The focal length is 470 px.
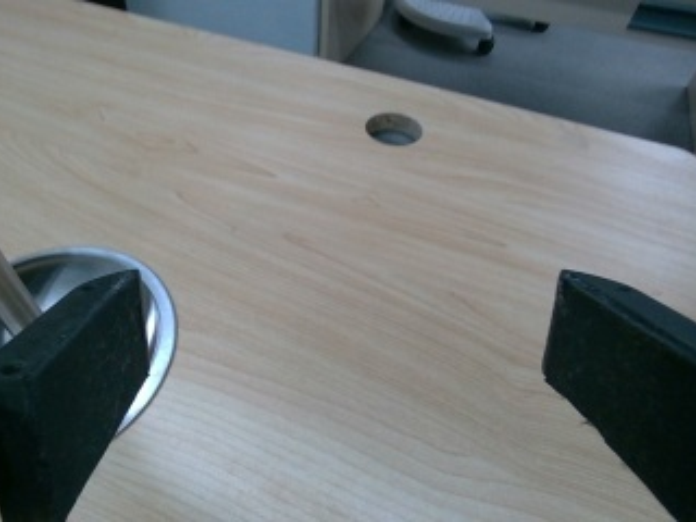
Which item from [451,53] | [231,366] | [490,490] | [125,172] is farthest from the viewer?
[451,53]

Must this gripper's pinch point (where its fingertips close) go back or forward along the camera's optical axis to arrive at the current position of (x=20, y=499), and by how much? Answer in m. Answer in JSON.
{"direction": "back", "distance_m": 0.054}

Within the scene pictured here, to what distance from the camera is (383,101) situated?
1.466ft

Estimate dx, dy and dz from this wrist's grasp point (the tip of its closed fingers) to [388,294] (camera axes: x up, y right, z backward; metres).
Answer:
(-0.015, 0.026, -0.186)

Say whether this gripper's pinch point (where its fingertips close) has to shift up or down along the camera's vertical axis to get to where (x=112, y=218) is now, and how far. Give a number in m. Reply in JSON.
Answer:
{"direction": "up", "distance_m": 0.037}

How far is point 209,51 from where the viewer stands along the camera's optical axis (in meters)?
0.489

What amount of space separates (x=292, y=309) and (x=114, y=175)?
189 mm

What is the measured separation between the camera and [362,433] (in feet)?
0.786

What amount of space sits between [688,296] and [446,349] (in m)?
0.167

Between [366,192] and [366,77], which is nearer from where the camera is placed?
[366,192]

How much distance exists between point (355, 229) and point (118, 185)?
18.3cm

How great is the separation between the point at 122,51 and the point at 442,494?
19.90 inches

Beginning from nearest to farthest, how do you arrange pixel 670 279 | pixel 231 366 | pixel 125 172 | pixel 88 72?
pixel 231 366 → pixel 670 279 → pixel 125 172 → pixel 88 72

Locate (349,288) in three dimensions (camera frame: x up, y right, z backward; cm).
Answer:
(-1.7, 0.0, -30.0)

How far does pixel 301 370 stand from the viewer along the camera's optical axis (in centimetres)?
25.9

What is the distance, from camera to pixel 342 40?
1.632m

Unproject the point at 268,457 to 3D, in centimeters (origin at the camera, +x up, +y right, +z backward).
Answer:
(-9.6, -3.9, -22.8)

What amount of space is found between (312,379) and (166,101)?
308 millimetres

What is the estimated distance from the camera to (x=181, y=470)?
0.720 feet

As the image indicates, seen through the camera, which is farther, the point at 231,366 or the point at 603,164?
the point at 603,164

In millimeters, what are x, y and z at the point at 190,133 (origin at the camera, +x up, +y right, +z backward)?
(109, -135, -393)

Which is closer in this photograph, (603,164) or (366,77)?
(603,164)

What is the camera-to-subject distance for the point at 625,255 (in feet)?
1.110

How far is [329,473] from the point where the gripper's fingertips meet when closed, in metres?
0.148

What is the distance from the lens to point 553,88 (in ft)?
5.525

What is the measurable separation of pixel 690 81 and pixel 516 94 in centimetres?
63.9

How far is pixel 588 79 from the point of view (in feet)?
5.726
